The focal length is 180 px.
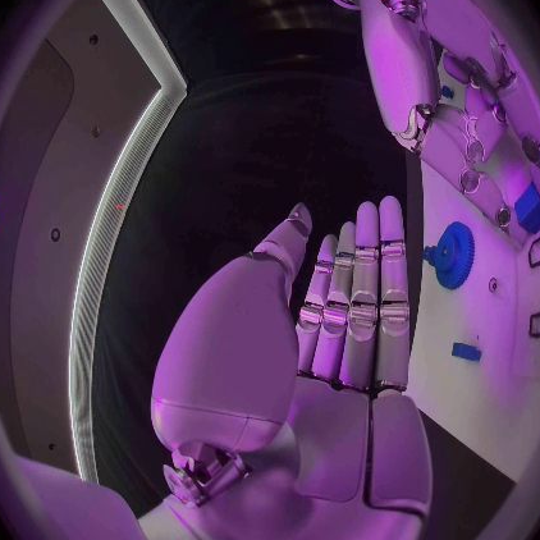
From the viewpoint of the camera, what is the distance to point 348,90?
640 mm

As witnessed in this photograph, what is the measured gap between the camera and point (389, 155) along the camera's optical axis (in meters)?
0.541

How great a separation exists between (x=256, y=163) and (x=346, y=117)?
1.448ft

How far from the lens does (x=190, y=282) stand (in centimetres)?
71.7

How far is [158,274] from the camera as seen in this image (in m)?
0.792

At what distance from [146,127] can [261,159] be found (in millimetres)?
1033

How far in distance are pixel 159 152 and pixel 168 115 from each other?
1.009ft

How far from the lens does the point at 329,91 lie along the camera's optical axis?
67.1cm

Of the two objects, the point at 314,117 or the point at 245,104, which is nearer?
the point at 314,117

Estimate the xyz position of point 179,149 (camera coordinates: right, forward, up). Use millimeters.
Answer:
(-579, 934, 617)

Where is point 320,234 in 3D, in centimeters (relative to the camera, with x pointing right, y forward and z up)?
(17.4, 58.5, 9.8)

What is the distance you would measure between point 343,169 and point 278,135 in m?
0.328

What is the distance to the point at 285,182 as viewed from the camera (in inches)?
25.85

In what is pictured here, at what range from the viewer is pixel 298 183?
2.097 ft

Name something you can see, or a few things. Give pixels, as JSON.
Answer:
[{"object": "blue block", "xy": [531, 207]}, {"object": "blue gear", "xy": [453, 251]}]

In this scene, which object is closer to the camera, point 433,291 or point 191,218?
point 433,291

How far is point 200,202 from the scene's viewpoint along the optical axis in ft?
2.555

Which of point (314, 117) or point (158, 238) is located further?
point (158, 238)
